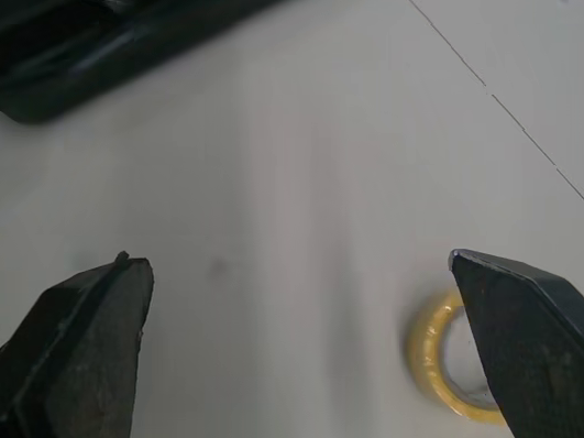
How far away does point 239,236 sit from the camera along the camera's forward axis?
168 millimetres

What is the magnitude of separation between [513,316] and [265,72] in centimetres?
15.0

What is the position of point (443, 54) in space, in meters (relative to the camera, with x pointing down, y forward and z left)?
(-0.076, 0.200, -0.070)

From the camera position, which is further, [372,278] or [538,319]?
[372,278]

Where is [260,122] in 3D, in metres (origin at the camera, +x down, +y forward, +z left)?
(-0.041, 0.183, 0.014)

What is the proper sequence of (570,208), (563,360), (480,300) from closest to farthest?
(563,360)
(480,300)
(570,208)

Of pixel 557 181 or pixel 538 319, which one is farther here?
pixel 557 181

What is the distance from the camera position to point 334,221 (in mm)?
173

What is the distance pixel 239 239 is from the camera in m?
0.168

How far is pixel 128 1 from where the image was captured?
0.563 feet

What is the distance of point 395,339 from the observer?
0.161 metres

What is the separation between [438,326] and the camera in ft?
0.493

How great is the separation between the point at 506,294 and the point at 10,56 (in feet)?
0.587

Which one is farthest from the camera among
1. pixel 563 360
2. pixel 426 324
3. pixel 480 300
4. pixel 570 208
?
pixel 570 208

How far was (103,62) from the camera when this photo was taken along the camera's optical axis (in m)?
0.164

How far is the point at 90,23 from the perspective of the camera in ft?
0.548

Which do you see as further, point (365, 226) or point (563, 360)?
point (365, 226)

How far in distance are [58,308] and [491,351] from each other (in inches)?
3.09

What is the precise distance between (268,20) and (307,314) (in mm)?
134

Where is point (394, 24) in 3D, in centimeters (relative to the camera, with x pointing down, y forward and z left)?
(-9.2, 20.3, -4.8)

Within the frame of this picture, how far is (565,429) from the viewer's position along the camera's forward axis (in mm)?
64

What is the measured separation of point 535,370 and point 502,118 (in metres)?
0.150

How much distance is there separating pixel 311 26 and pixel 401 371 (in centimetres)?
15.4
